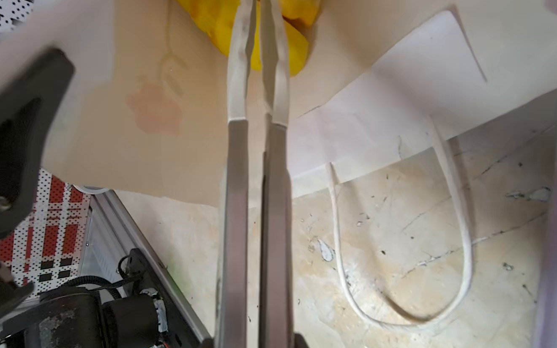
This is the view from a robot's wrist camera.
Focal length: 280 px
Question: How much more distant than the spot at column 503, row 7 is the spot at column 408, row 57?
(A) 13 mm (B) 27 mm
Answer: (B)

